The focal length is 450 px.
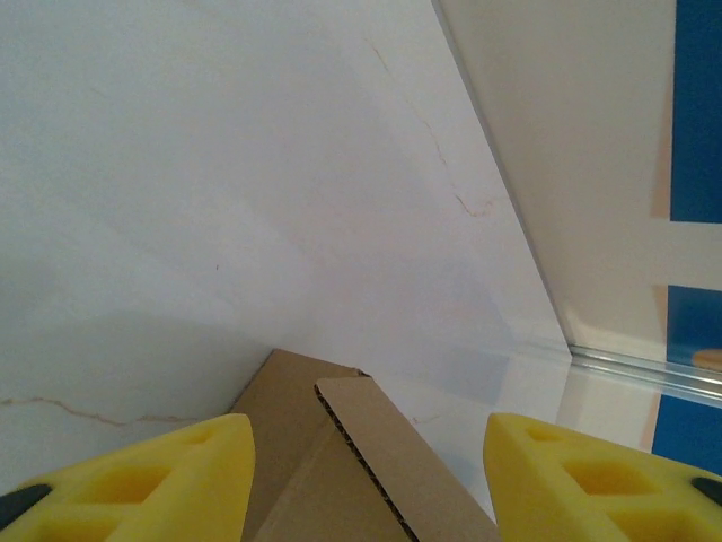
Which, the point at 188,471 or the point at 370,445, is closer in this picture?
the point at 188,471

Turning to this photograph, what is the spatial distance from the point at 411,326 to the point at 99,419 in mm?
202

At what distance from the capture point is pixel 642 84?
31.4 cm

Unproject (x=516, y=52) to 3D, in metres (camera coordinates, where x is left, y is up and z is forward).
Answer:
(-0.116, 0.164, 0.331)

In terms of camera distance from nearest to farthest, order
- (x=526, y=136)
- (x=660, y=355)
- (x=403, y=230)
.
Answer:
(x=403, y=230) < (x=526, y=136) < (x=660, y=355)

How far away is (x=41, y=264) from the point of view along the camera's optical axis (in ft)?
0.440

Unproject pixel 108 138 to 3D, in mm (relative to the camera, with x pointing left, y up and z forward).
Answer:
(83, 43, 145)

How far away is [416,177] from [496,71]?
13.3 centimetres

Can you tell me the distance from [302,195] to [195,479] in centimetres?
16.5

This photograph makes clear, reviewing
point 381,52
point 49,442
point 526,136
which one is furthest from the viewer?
point 526,136

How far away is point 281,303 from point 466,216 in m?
0.201

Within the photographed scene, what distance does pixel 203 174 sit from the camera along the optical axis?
0.173 m

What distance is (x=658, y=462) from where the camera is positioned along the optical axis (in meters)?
0.068

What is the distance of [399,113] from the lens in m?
0.272

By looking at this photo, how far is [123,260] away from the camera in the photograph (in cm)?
15.3

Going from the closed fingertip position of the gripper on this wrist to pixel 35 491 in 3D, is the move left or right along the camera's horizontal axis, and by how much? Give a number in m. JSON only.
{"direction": "left", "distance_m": 0.048}

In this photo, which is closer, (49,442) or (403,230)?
(49,442)

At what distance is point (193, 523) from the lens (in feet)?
0.210

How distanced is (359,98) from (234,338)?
0.467ft

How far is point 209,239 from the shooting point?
178mm

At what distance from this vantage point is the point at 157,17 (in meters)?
0.153

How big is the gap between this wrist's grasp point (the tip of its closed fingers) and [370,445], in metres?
0.062

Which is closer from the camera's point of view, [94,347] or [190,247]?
[94,347]

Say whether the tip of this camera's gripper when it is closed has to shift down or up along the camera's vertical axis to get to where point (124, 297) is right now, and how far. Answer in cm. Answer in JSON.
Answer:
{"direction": "up", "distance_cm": 2.5}

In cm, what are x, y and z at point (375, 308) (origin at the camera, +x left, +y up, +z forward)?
(-0.8, -2.4, 27.5)

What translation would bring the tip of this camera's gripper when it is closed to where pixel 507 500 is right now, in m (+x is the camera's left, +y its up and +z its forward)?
(-0.025, -0.007, -0.013)

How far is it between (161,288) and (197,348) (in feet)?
0.099
